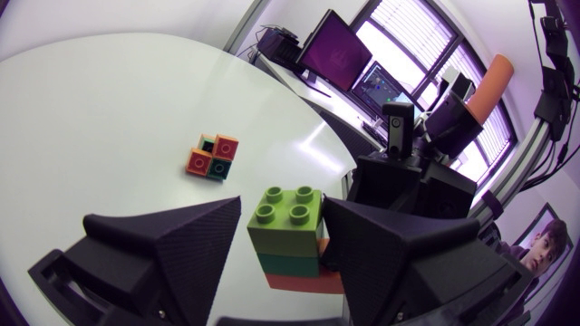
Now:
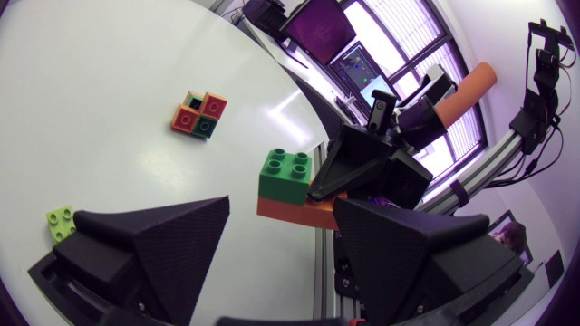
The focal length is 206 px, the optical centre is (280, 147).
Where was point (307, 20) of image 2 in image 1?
[321, 48]
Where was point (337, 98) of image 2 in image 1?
[364, 123]
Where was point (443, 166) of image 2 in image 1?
[479, 173]
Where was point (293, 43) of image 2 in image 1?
[312, 74]
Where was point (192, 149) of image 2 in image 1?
[208, 192]
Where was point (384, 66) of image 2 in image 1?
[405, 82]
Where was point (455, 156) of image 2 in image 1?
[488, 160]
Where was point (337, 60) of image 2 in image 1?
[358, 84]
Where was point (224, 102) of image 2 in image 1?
[235, 143]
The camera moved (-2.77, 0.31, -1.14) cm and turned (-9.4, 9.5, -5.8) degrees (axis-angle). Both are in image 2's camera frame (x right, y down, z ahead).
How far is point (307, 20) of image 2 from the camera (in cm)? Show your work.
In image 1: (321, 48)
Lens distortion: too large to triangulate
Estimated depth ≈ 117.9 cm
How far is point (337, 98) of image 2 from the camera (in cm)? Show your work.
In image 1: (364, 123)
Lens distortion: too large to triangulate
Estimated depth ≈ 165.1 cm
